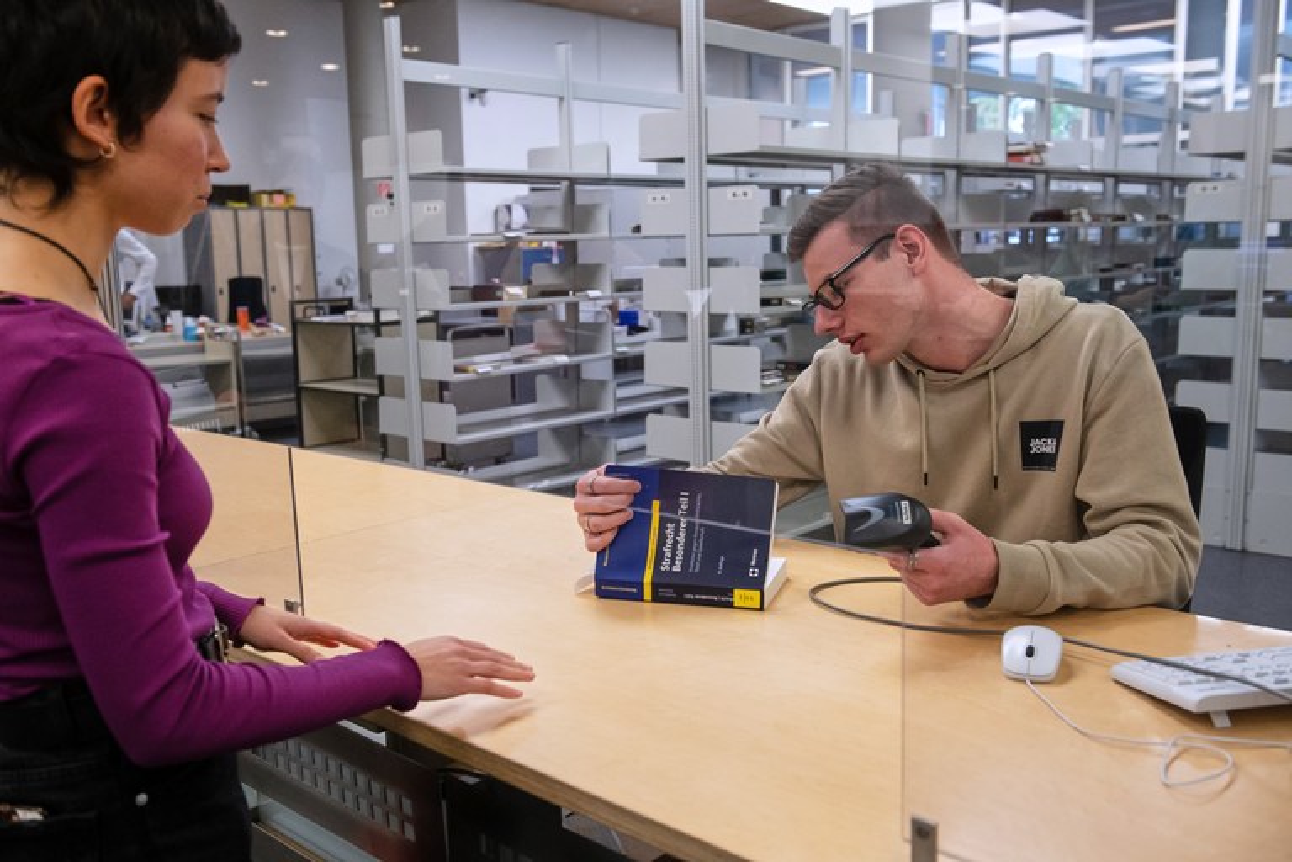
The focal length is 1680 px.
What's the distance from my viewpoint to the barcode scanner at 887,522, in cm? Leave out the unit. 184.4
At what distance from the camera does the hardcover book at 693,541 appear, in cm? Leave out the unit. 212.1
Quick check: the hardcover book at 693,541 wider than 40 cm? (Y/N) N
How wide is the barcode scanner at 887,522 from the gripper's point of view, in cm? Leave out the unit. 6.4
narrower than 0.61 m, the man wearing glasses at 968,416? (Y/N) Y
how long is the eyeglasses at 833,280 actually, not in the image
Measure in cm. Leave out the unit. 14.2
